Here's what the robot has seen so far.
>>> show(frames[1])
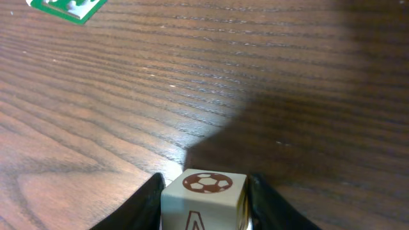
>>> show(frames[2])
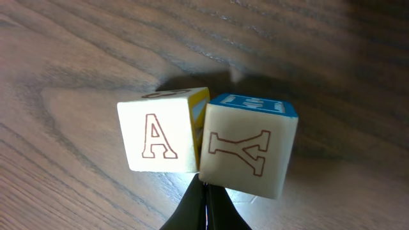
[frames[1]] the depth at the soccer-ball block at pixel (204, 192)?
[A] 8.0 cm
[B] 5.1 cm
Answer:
A
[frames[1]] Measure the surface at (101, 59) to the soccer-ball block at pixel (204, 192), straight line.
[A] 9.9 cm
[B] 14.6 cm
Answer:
A
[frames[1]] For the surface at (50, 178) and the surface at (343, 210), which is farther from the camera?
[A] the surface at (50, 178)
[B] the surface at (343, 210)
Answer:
A
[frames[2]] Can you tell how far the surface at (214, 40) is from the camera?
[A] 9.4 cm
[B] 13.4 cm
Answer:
A
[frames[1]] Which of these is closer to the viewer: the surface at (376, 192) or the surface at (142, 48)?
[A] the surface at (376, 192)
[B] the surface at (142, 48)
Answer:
A
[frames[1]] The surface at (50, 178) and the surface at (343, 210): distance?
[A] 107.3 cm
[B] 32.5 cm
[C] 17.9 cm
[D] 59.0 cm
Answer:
C
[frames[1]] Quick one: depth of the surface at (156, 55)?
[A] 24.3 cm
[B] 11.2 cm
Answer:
B
